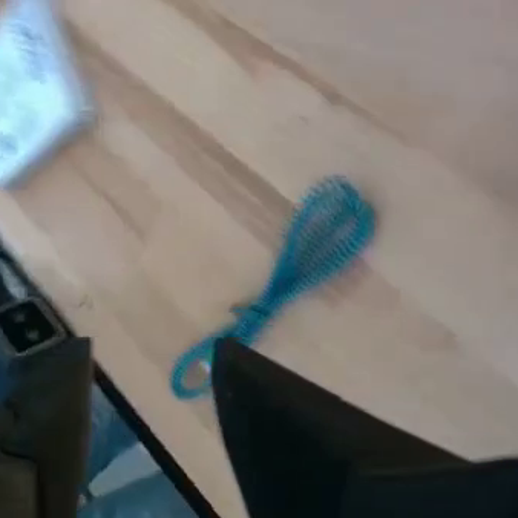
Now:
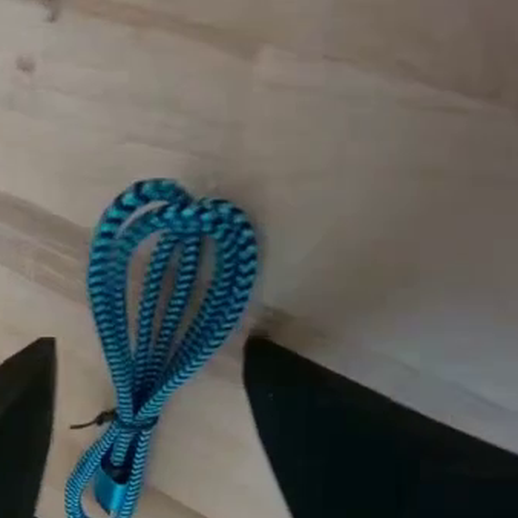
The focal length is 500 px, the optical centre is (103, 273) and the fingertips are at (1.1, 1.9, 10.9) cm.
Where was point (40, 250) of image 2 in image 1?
[254, 205]
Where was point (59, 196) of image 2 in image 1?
[281, 179]
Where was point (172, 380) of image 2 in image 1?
[291, 292]
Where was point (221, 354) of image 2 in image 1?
[326, 283]
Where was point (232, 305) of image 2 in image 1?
[345, 255]
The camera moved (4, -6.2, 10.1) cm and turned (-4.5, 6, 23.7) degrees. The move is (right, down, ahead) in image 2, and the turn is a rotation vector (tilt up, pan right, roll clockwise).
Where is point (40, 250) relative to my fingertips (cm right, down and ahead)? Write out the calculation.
In image 1: (254, 205)
Lens distortion: small
Corrected for the turn = (254, 205) rotated by (4.5, -6, -23.7) degrees = (155, 123)
Parallax in y = 123 - 250 = -127 px
Pixels from centre = 123 - 273 = -150 px
Depth = (focal length × move down - pixels from centre × move ahead) / parallax = (500 × (-6.2) - (-150) × 10.1) / (-127) = (-3100 - (-1515)) / (-127) = -1585 / (-127) = 12.5 cm
Right of the camera = (x - centre x) × depth / focal length = (40 - 103) × 12.5 / 500 = -1.6 cm
Down from the camera = (y - centre y) × depth / focal length = (250 - 273) × 12.5 / 500 = -0.6 cm
Offset = (right, down, depth) - fingertips = (-1.6, -0.6, 12.5) - (1.1, 1.9, 10.9) = (-2.7, -2.5, 1.6) cm
Between the fingers? no
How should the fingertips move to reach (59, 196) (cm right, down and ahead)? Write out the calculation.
In image 1: (281, 179)
Lens distortion: small
Corrected for the turn = (281, 179) rotated by (4.5, -6, -23.7) degrees = (169, 88)
Parallax in x = 169 - 59 = 110 px
Pixels from centre = 169 - 103 = 66 px
Depth = (focal length × move right - pixels from centre × move ahead) / parallax = (500 × 4 - 66 × 10.1) / 110 = (2000 - 666.6) / 110 = 1333.4 / 110 = 12.1 cm
Right of the camera = (x - centre x) × depth / focal length = (59 - 103) × 12.1 / 500 = -1.1 cm
Down from the camera = (y - centre y) × depth / focal length = (196 - 273) × 12.1 / 500 = -1.9 cm
Offset = (right, down, depth) - fingertips = (-1.1, -1.9, 12.1) - (1.1, 1.9, 10.9) = (-2.2, -3.8, 1.2) cm
Between the fingers? no
